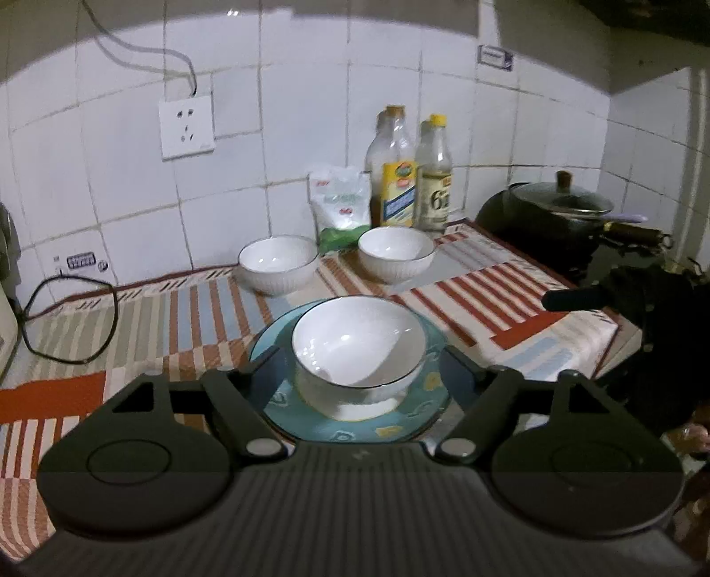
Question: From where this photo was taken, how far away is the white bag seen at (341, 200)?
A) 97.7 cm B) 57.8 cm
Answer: B

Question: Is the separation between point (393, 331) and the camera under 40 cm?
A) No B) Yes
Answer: B

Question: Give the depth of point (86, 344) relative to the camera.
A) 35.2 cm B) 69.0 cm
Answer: A

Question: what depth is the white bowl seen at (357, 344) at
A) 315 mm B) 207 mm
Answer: A

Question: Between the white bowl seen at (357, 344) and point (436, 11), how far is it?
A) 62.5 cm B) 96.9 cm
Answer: A

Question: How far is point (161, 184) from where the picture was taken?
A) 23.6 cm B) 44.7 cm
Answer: B

